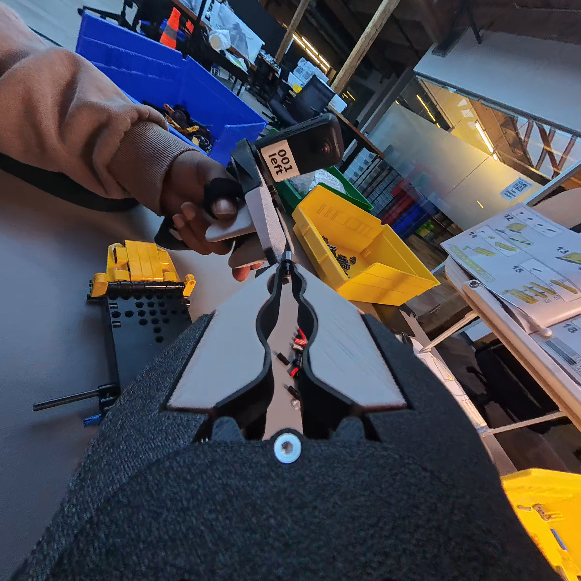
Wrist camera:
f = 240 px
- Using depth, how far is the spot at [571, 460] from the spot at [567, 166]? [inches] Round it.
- 136 in
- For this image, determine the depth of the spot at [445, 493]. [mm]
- 45 mm
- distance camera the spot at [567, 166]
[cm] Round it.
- 307 cm
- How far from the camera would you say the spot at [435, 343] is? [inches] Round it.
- 17 in
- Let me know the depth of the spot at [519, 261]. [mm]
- 334 mm
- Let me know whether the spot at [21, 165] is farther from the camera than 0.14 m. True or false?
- true
